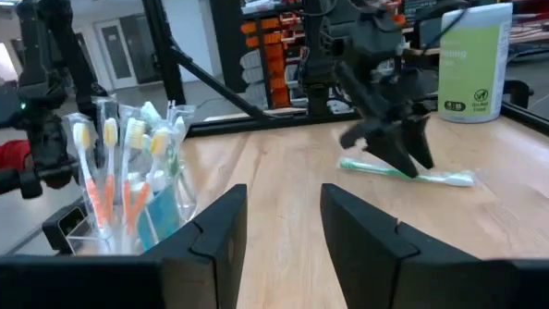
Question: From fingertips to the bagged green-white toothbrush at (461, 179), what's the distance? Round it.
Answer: 41cm

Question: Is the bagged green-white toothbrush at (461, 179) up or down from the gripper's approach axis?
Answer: down

